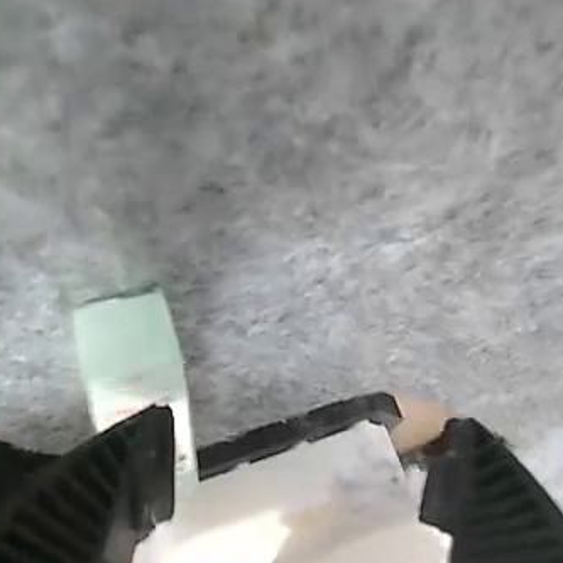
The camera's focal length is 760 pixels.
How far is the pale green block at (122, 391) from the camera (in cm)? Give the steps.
Physical span ≈ 1.7 cm
Edge pixels: (87, 398), (185, 381)
Span in pixels = √((185 - 87)² + (398 - 381)²) = 99 px
Depth = focal length · physical span / span in pixels = 760 · 1.7 / 99 = 13.1 cm
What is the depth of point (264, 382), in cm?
16.1
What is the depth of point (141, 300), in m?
0.127
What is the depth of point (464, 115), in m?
0.113
